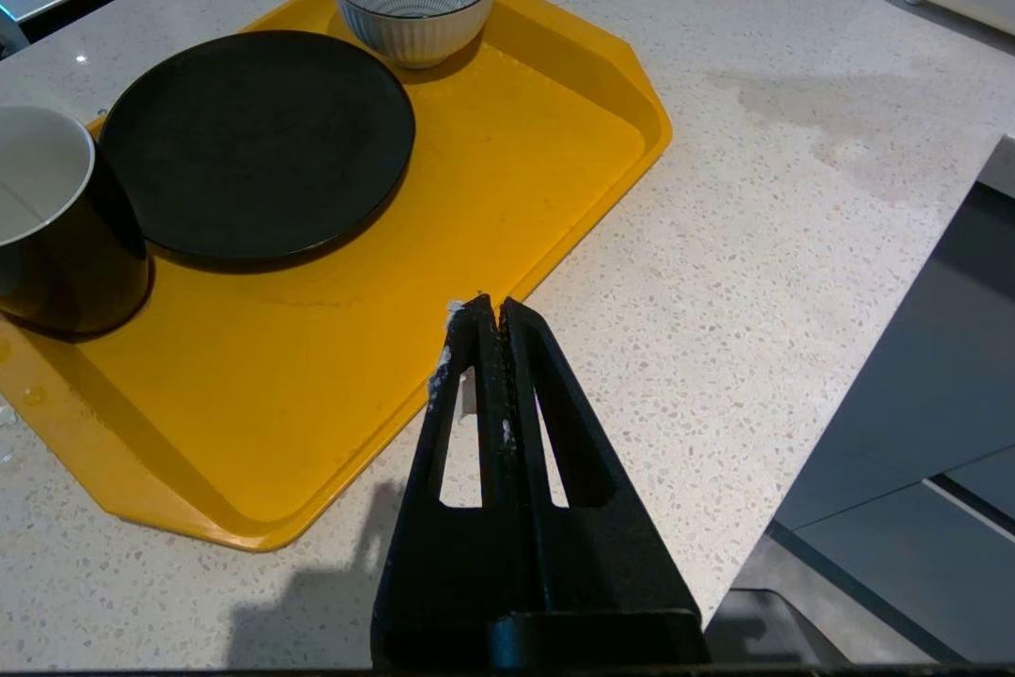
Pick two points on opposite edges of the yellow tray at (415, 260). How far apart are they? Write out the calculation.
True size ≈ 41.5 cm
Endpoints: (49, 448), (671, 129)
Apparent size = √((671 - 49)² + (448 - 129)²) = 699 px
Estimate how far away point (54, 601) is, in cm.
28.2
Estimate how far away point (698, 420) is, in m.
0.33
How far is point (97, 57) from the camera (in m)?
0.46
